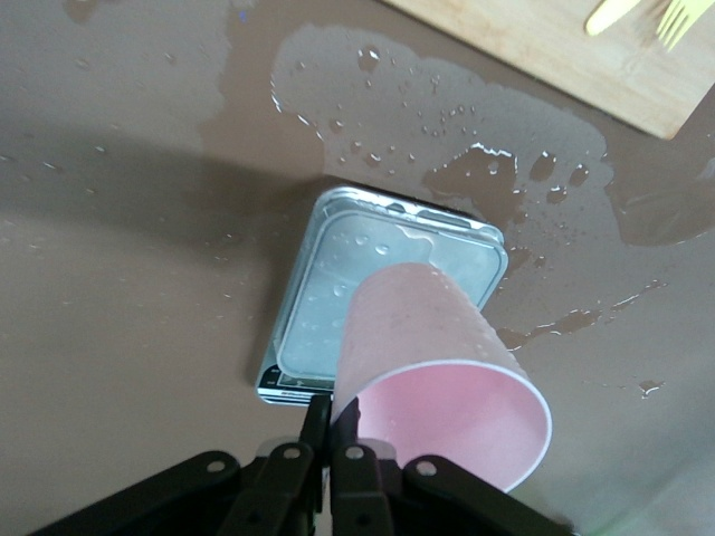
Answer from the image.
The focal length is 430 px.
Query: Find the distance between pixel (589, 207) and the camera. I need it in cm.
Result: 34.6 cm
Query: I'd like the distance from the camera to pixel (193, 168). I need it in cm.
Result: 26.5 cm
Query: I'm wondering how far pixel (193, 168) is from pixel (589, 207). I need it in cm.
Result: 29.8 cm
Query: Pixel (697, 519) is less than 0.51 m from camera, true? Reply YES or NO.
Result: NO
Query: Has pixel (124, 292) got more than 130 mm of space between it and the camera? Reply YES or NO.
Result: YES
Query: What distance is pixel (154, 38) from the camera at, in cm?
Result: 22.3 cm
